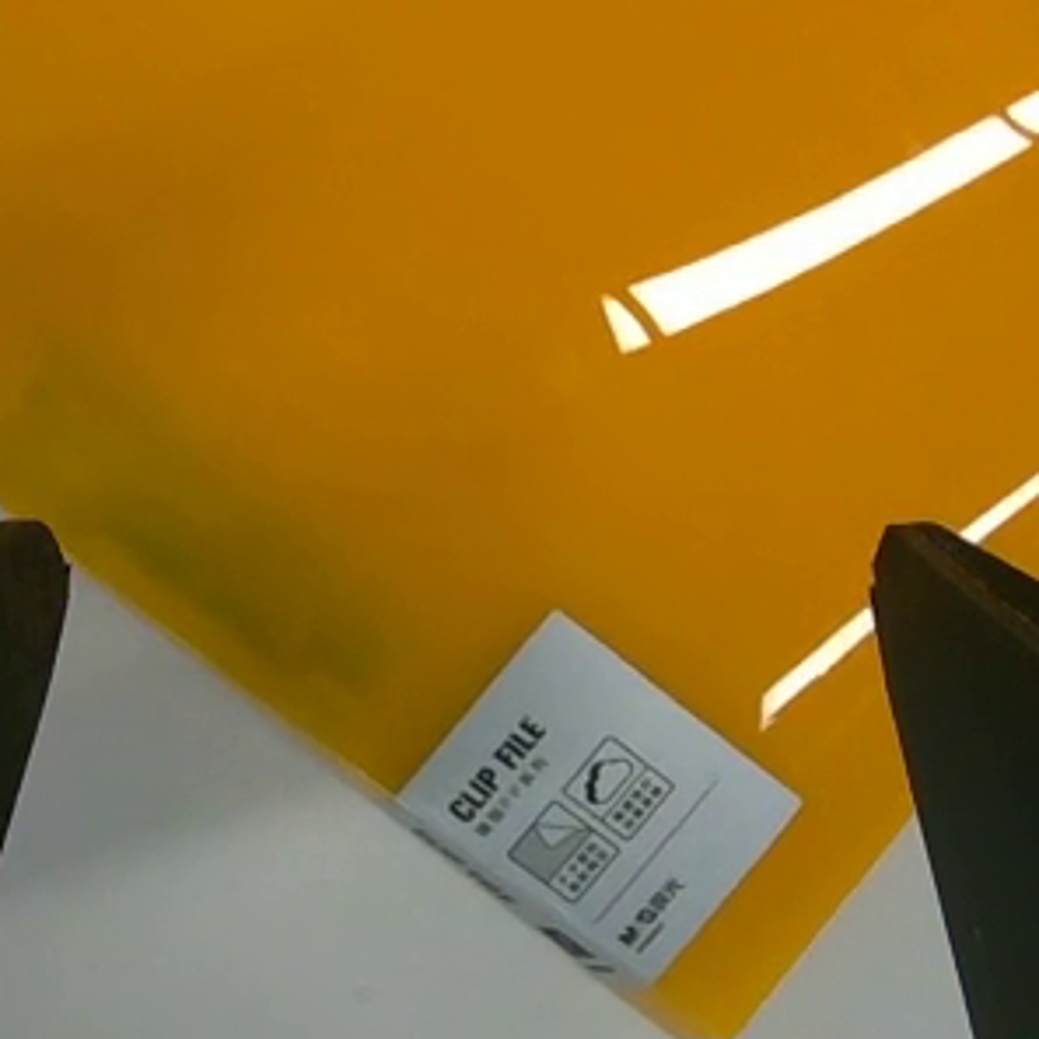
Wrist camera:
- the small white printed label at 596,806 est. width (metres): 0.072
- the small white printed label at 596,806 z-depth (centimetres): 29.2
